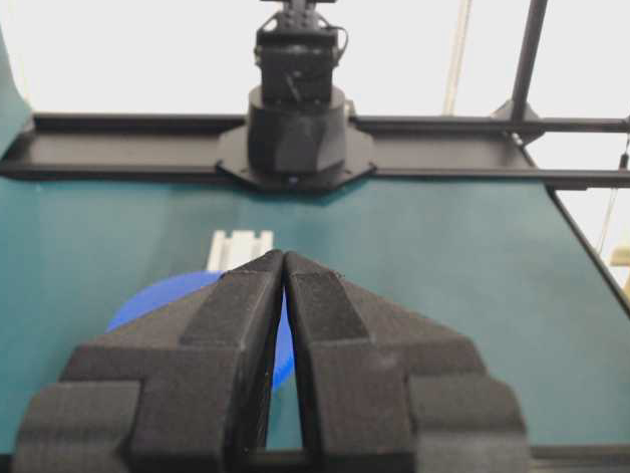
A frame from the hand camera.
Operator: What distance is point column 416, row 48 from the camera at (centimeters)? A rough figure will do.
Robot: 117
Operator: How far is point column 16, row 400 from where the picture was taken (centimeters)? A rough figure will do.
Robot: 52
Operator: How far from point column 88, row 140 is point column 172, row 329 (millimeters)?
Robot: 951
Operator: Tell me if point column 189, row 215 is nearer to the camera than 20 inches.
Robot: no
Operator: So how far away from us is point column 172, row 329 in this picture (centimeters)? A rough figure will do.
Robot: 10
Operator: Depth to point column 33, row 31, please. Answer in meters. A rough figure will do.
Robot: 1.10
